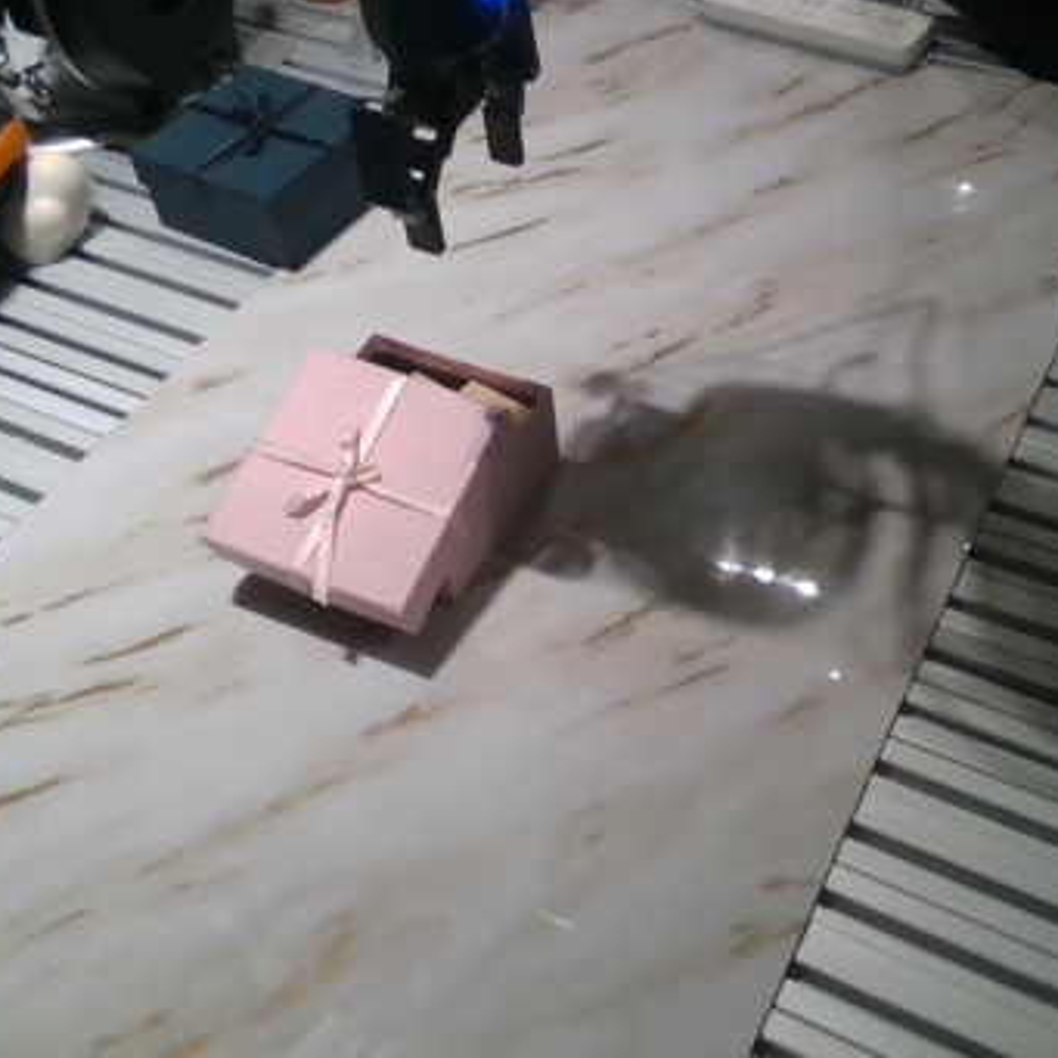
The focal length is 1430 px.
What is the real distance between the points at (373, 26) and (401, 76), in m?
0.028
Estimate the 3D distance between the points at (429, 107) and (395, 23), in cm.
4.9
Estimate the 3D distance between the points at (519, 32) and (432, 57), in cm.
9.8
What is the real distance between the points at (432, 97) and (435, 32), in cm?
4.1
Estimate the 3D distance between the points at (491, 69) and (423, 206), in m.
0.083
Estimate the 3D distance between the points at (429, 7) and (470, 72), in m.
0.071
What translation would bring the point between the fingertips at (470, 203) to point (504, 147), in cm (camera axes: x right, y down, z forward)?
1.8, -3.7, 1.7
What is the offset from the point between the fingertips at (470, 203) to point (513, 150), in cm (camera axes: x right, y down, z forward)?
2.4, -3.5, 1.5
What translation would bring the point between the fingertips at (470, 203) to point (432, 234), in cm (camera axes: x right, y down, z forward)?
-1.6, 2.6, -4.1
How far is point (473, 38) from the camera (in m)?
0.726
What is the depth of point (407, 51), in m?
0.725
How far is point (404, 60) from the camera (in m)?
0.730
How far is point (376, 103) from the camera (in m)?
0.726
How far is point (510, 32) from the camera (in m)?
0.811
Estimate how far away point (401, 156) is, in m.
0.738
